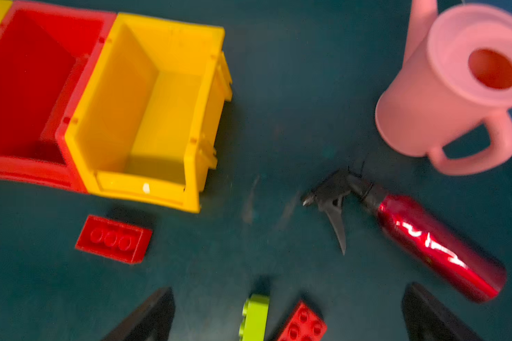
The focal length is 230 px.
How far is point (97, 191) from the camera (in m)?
0.245
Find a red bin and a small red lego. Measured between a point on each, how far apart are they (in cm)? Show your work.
Red bin: at (10, 111), depth ≈ 25.8 cm
Small red lego: at (109, 238), depth ≈ 24.8 cm
Offset in the image plane ≈ 17.5 cm
Depth offset = 25.8 - 24.8 = 1.0 cm
Straight-line distance = √(offset in the image plane² + depth offset²) = √(17.5² + 1.0²) = 17.5 cm
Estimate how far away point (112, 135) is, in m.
0.259
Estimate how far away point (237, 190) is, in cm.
28.2
